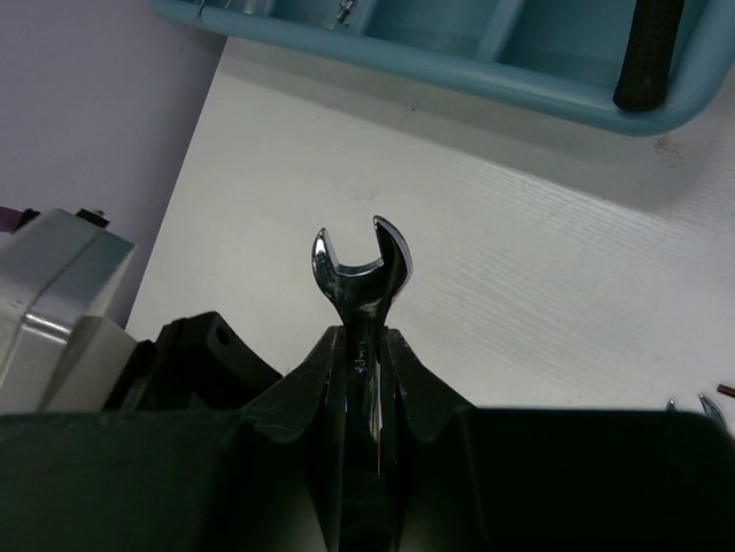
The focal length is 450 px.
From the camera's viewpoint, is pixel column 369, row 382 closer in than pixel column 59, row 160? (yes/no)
yes
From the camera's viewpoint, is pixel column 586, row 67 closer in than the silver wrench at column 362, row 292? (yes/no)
no
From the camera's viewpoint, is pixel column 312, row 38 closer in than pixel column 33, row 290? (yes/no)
no
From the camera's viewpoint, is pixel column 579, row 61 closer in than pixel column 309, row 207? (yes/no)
yes
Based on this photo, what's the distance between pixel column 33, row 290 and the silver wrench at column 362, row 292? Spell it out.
nine centimetres
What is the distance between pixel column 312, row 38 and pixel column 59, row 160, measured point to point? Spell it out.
thirty-five centimetres
